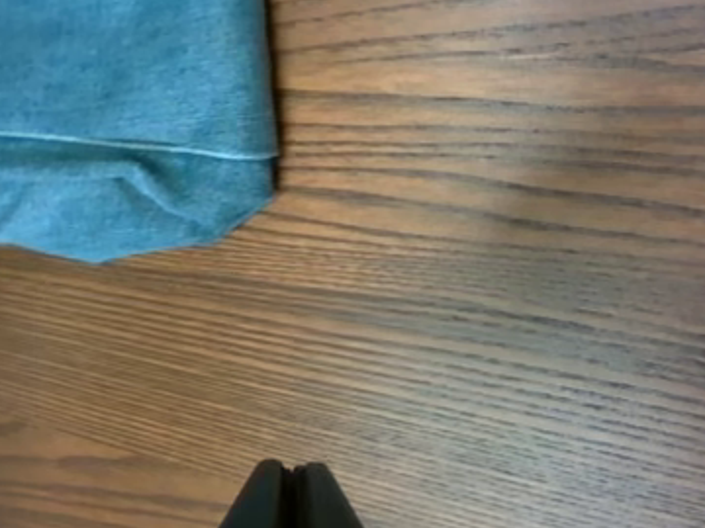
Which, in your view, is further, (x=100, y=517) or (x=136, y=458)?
(x=100, y=517)

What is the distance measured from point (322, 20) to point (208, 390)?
0.144 metres

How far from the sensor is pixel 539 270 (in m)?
0.190

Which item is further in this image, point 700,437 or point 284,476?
point 700,437

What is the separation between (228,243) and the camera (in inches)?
8.82

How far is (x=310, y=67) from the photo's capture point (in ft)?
0.636

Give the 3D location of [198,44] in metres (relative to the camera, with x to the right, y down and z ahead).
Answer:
(-0.049, -0.070, 0.198)

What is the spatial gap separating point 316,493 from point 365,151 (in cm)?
13.4

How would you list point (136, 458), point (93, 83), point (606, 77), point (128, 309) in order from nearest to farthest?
point (606, 77), point (93, 83), point (128, 309), point (136, 458)

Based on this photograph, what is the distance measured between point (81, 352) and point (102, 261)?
0.161 ft

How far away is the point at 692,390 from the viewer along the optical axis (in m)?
0.186

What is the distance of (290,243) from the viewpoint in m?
0.215

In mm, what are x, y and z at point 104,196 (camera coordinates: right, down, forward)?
(-92, -25, 227)

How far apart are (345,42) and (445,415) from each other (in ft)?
0.405

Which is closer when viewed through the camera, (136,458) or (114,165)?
(114,165)

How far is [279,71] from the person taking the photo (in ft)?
0.648

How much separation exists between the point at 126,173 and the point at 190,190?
0.084ft

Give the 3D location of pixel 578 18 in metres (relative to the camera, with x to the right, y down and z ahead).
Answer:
(0.057, -0.062, 0.167)

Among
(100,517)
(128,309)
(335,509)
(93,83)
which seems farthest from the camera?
(100,517)

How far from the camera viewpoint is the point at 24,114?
23.3 cm

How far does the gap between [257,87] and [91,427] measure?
17.9cm

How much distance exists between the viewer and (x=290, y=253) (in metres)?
0.216

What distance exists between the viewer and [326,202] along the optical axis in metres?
0.206
